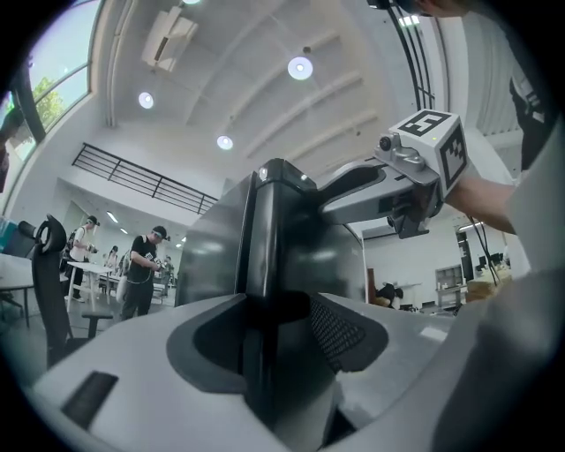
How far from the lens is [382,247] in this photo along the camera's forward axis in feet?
11.87

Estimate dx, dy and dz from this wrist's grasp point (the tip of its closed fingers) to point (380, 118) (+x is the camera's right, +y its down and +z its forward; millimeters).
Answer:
(3749, -4136, 3403)

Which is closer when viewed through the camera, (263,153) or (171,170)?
(171,170)

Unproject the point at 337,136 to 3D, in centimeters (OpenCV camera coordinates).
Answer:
(230.0, -370.1, 463.3)

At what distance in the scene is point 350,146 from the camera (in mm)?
4939

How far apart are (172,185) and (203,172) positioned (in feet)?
4.27

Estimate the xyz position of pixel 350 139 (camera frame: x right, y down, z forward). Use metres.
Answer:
(2.875, -3.641, 4.673)

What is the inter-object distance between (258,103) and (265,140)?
157.2cm

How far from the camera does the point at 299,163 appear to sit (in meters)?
6.11

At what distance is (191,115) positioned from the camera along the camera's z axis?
11.601ft

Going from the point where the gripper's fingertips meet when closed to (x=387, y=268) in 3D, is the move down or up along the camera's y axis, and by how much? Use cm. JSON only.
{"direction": "down", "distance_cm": 127.7}

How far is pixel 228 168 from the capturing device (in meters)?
5.30

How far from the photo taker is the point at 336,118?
13.161 ft

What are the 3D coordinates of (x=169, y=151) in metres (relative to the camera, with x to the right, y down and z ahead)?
(-3.927, -2.622, 3.463)

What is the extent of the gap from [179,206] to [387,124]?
8.09m

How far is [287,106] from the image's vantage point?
3773 mm

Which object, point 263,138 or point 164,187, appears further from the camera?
point 263,138

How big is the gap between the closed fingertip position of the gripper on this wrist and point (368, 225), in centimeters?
419.0

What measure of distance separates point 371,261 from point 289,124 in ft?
18.81

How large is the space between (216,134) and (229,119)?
112.4 cm

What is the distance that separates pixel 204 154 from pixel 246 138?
6.155 feet

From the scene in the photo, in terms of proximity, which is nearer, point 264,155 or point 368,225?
point 368,225

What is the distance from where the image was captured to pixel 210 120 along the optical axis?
3.90 m

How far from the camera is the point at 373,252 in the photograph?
3741 millimetres

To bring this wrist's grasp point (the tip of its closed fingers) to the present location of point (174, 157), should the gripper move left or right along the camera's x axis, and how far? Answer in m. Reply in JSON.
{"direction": "left", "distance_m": 3.765}
